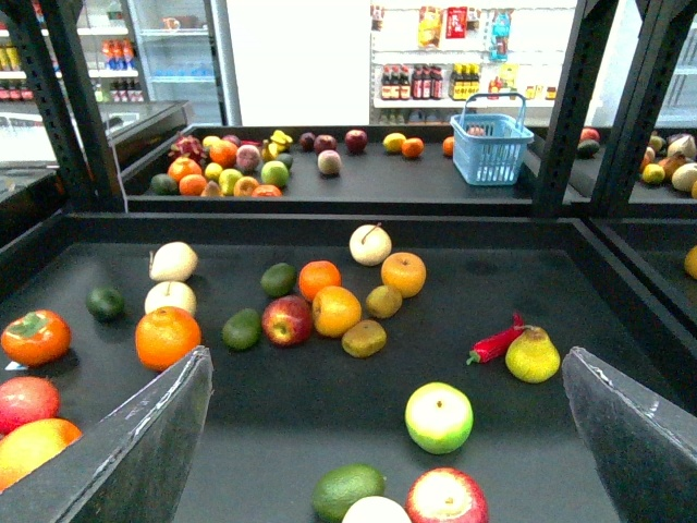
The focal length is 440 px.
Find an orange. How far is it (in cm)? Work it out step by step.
Location: (319, 278)
Edge pixels: (298, 289), (336, 267)
Size in the image = √((336 − 298)² + (289 − 267)²) = 44 px
Real size ≈ 8.0 cm
Depth = focal length × real size ÷ size in the image = 440 × 8.0 ÷ 44 = 80.0 cm
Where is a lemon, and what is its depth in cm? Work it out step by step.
Location: (533, 357)
Edge pixels: (516, 339), (551, 375)
Size in the image = √((551 − 516)² + (375 − 339)²) = 50 px
Real size ≈ 6.8 cm
Depth = focal length × real size ÷ size in the image = 440 × 6.8 ÷ 50 = 59.8 cm
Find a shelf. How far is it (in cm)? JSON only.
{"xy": [610, 295], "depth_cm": 79.8}
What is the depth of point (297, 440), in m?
0.563
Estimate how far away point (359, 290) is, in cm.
85.5
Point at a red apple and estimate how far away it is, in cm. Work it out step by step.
Location: (286, 319)
Edge pixels: (263, 327), (312, 315)
Size in the image = √((312 − 263)² + (327 − 315)²) = 50 px
Real size ≈ 7.9 cm
Depth = focal length × real size ÷ size in the image = 440 × 7.9 ÷ 50 = 69.5 cm
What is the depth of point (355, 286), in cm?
86.9
